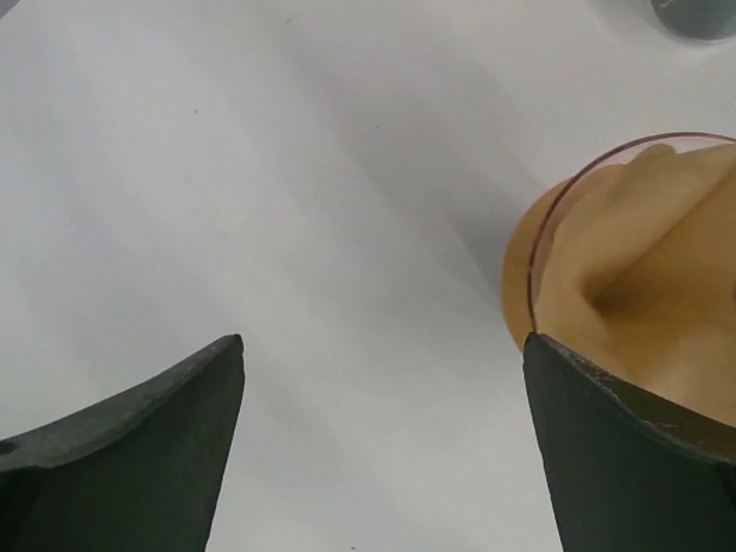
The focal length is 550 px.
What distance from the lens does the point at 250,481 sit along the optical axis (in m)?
0.44

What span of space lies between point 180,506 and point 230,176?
0.37 m

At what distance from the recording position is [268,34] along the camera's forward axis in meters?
0.44

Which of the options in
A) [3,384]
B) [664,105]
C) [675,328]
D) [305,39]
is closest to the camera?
[675,328]

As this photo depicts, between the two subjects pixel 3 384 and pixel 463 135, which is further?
pixel 3 384

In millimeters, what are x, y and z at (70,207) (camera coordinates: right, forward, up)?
(-249, 464, 58)

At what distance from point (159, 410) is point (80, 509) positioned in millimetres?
25

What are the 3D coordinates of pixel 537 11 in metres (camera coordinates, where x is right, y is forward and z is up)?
(0.130, 0.410, 0.202)

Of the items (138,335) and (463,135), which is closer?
(463,135)

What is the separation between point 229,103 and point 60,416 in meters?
0.30

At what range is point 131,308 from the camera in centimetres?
45.5

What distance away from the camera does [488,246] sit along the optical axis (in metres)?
0.41

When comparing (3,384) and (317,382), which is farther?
(3,384)

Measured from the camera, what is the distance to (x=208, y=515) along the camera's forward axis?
121mm

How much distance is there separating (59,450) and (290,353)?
1.191 feet

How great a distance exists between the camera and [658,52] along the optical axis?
0.40 meters

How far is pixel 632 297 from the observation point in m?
0.22

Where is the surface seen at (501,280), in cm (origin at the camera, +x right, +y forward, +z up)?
(10.2, 41.3, -0.4)

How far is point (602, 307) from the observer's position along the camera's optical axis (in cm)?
23.1

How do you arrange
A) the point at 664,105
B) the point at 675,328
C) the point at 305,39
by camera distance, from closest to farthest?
the point at 675,328
the point at 664,105
the point at 305,39

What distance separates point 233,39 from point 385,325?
10.32 inches

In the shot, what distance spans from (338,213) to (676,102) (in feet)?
0.88

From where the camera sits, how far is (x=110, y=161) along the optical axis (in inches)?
18.11
